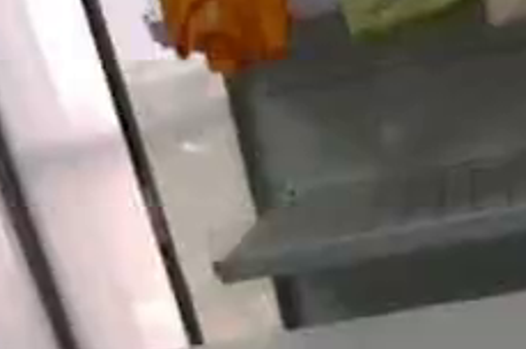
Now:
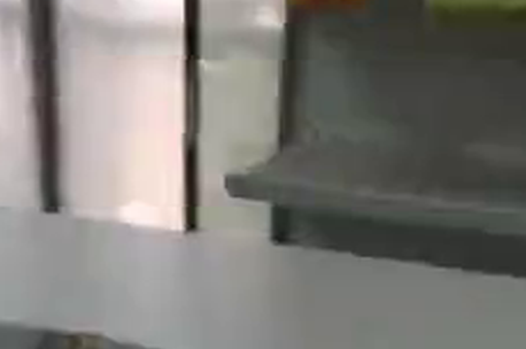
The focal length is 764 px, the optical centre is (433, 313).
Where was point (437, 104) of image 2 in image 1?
[400, 123]
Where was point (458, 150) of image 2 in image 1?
[434, 162]
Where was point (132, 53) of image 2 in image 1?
[98, 169]
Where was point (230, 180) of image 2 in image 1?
[219, 267]
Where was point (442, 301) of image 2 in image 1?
[448, 346]
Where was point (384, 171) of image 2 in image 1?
[367, 208]
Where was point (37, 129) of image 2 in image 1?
[31, 271]
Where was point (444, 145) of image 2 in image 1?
[419, 161]
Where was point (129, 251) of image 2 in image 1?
out of view
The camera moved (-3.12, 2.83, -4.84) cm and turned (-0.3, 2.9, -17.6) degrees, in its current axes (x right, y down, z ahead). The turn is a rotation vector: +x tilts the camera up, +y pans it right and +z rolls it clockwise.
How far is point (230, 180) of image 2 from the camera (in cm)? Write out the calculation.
Same point in image 1: (219, 267)
Lens distortion: small
Without the rotation = (219, 267) rotated by (0.3, -2.9, 17.6) degrees = (202, 193)
Shift in x = 202 - 230 = -28 px
Pixels from centre = 202 - 433 = -231 px
Depth = (focal length * move right - pixels from centre * move ahead) / shift = (764 * (-3.12) - (-231) * (-4.84)) / (-28) = (-2383.68 - 1118.04) / (-28) = -3501.72 / (-28) = 125.1 cm
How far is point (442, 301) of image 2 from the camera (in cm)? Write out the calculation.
Same point in image 1: (448, 346)
Lens distortion: small
Without the rotation = (448, 346) rotated by (0.3, -2.9, 17.6) degrees = (400, 339)
Shift in x = 400 - 442 = -42 px
Pixels from centre = 400 - 433 = -33 px
Depth = (focal length * move right - pixels from centre * move ahead) / shift = (764 * (-3.12) - (-33) * (-4.84)) / (-42) = (-2383.68 - 159.72) / (-42) = -2543.4 / (-42) = 60.6 cm
